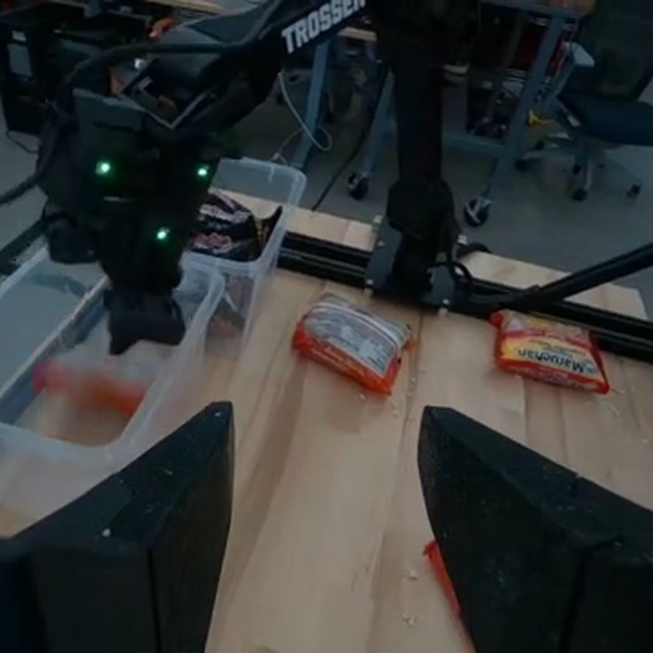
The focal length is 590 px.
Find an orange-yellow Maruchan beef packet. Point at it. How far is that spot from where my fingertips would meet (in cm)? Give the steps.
Where the fingertips would meet: pixel (335, 434), depth ~ 11.0 cm
Orange-yellow Maruchan beef packet: pixel (545, 350), depth ~ 73.3 cm
Forward = object depth - fingertip depth = 73.3 - 11.0 = 62.3 cm
Right of the fingertips ~ 32.0 cm
Down from the fingertips ~ 0.5 cm
Straight-line distance = sqrt(forward**2 + right**2 + down**2) = sqrt(62.3**2 + 32.0**2 + 0.5**2) = 70.0 cm
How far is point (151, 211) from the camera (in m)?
0.446
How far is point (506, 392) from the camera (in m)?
0.719
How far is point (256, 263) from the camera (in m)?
0.591
